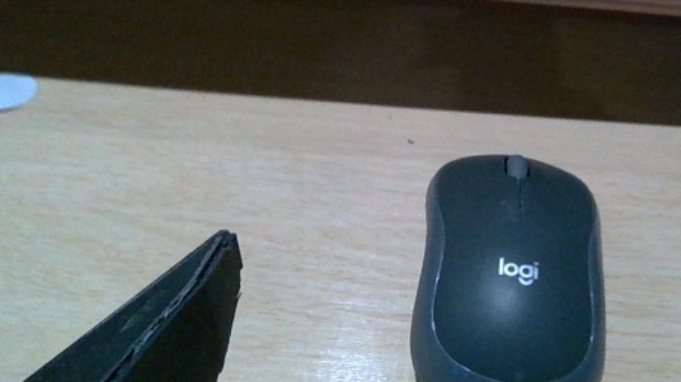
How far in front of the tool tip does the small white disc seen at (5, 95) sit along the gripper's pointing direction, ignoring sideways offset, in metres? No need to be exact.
0.14 metres.
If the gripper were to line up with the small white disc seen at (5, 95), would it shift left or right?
Left.
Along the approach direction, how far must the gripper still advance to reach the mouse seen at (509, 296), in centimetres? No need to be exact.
4 centimetres.
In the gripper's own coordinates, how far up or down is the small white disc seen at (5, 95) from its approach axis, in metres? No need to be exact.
Down 0.05 metres.
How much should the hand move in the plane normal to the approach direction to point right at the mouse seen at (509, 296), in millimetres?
Right 14 millimetres, then down 55 millimetres.
